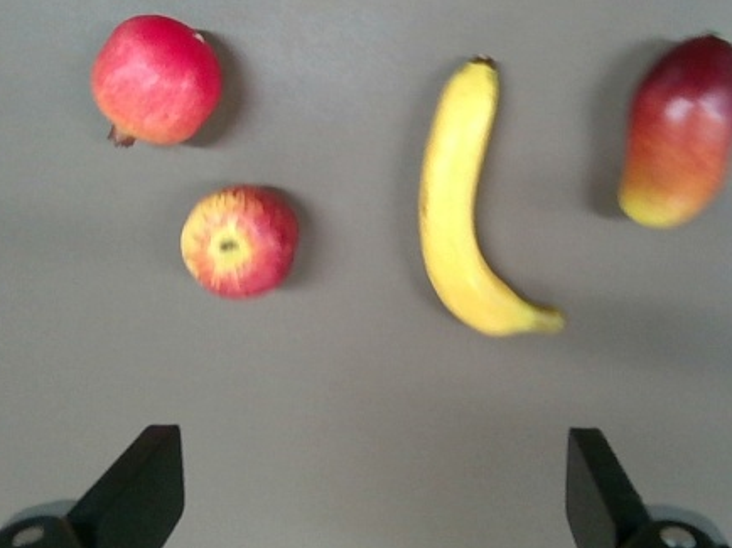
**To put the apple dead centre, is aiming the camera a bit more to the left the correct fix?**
Yes

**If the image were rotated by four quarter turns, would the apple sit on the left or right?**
Left

